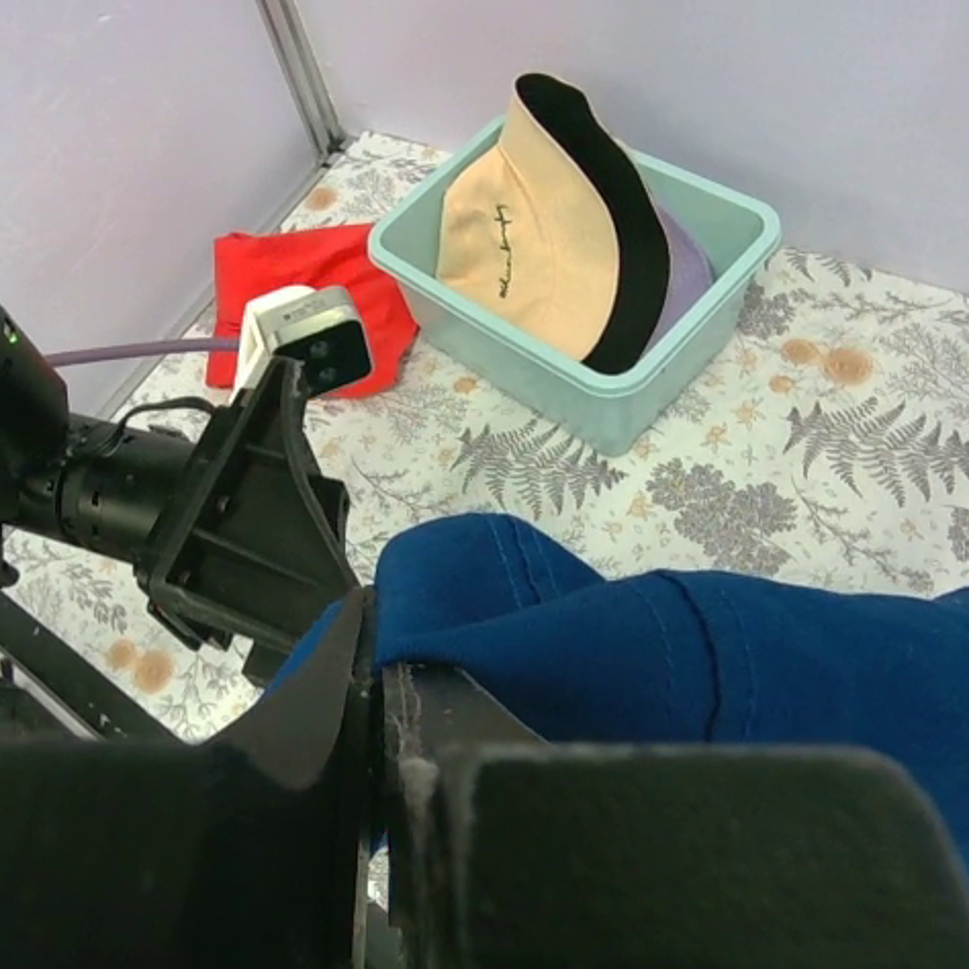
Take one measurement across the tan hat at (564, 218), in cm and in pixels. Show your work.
Real span ≈ 21.0 cm
Edge pixels: (470, 163), (668, 279)
Apparent span = √((668 − 470)² + (279 − 163)²) = 229 px
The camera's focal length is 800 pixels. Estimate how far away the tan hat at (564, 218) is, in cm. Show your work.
Distance from the camera = focal length × real span / apparent span = 800 × 21.0 / 229 = 73.4 cm
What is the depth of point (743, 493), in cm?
67.0
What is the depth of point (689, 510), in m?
0.675
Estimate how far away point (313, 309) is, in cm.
35.2
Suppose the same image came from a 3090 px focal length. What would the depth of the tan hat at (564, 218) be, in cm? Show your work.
Distance from the camera = focal length × real span / apparent span = 3090 × 21.0 / 229 = 283.4 cm
